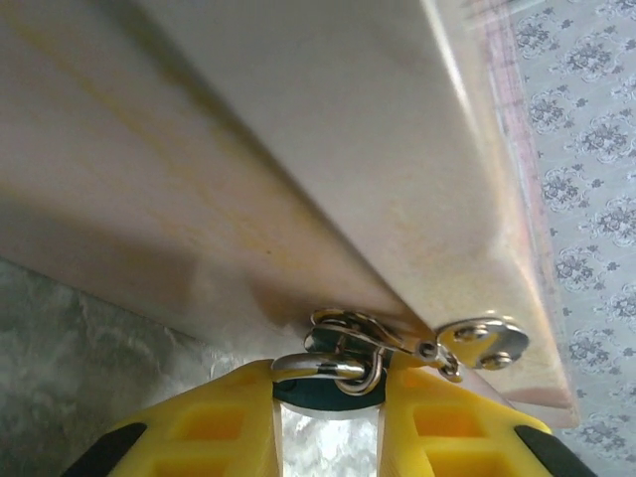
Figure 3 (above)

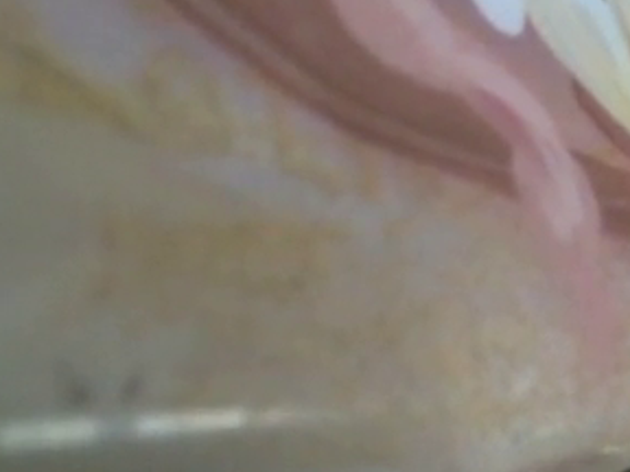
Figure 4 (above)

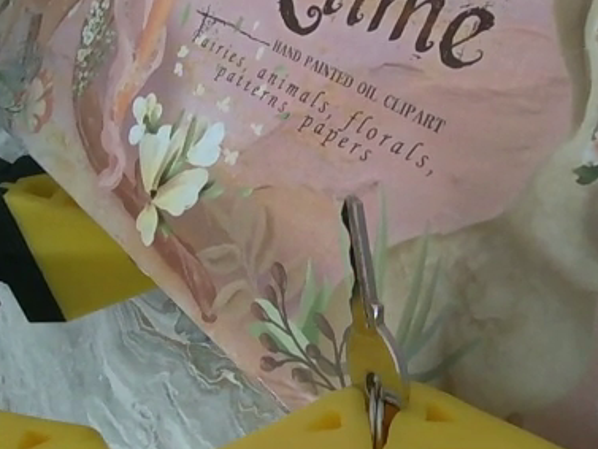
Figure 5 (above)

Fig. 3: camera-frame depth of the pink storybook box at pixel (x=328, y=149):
4.5 cm
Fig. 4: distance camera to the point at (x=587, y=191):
5.2 cm
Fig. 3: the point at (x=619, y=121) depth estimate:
52.2 cm
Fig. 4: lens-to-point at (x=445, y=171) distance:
4.7 cm
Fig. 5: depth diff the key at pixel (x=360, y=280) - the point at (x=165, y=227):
-5.1 cm
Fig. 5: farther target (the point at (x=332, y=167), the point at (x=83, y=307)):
the point at (x=83, y=307)
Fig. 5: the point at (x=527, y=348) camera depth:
8.4 cm
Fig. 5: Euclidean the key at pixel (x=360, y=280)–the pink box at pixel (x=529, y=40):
4.4 cm
